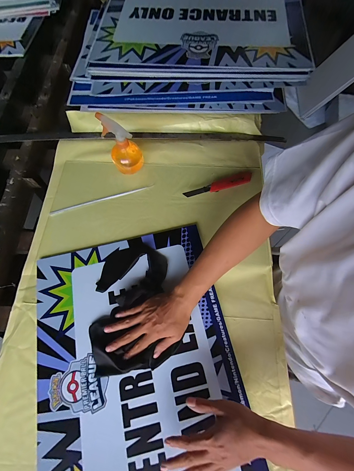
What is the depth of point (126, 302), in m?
0.464
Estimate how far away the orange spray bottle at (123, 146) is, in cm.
56.2
